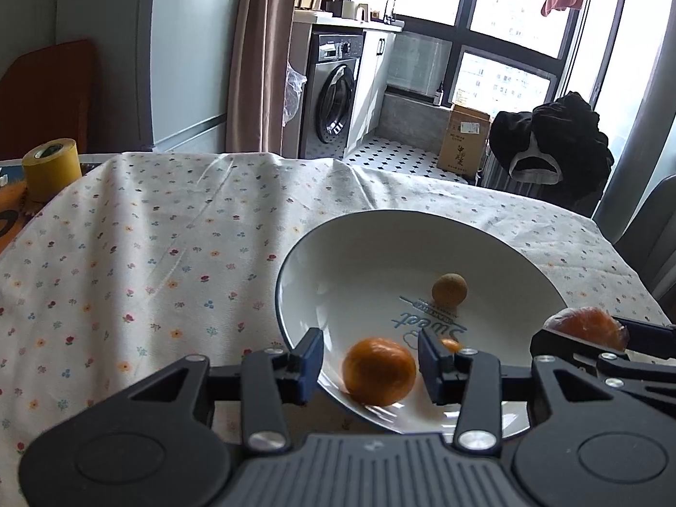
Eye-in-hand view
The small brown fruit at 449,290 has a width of 2.6 centimeters.
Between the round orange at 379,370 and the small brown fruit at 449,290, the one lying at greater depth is the small brown fruit.
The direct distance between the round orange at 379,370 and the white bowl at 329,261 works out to 10.5 centimeters.
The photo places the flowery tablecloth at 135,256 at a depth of 23.8 centimeters.
